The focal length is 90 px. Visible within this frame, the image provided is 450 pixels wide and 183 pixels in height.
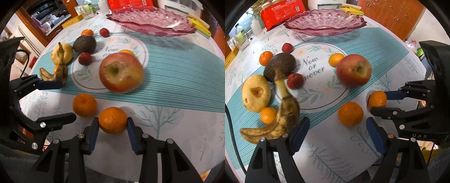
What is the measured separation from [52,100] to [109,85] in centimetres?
17.7

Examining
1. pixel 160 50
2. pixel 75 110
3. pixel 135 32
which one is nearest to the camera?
pixel 75 110

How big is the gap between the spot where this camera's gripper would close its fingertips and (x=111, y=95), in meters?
0.046

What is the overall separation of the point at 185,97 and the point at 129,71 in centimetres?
11.8

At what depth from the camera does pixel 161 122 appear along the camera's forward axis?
11.6 cm

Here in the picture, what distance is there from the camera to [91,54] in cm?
20.7

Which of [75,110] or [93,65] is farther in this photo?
[93,65]

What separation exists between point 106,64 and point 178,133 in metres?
0.154

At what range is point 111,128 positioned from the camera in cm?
10.2

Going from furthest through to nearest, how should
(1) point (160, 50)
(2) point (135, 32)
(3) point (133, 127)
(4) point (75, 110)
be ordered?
(2) point (135, 32) > (1) point (160, 50) > (4) point (75, 110) > (3) point (133, 127)

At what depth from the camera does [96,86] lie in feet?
0.547

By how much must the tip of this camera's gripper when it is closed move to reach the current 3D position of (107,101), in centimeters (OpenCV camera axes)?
(-1.0, -2.8, 2.1)

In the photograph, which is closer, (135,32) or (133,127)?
(133,127)

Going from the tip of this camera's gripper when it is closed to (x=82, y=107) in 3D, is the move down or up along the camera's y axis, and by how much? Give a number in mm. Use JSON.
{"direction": "up", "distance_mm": 20}

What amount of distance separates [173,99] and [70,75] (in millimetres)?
237

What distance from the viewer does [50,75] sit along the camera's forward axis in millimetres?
179

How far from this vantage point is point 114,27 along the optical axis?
9.61 inches

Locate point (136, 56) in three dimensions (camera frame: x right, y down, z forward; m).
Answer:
(0.053, -0.088, 0.169)

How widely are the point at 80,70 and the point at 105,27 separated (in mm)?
224

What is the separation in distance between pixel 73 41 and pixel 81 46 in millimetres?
177

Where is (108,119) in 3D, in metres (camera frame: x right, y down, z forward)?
(-0.005, 0.027, 0.104)

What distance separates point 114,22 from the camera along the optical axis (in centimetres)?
26.5

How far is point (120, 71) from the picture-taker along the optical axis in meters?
0.105

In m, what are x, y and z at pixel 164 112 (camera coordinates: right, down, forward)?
(0.084, 0.025, 0.119)

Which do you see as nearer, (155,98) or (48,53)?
(155,98)

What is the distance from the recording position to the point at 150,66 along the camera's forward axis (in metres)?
0.154

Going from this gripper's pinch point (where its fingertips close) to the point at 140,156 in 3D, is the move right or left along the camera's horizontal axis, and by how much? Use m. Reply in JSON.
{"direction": "right", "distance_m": 0.042}
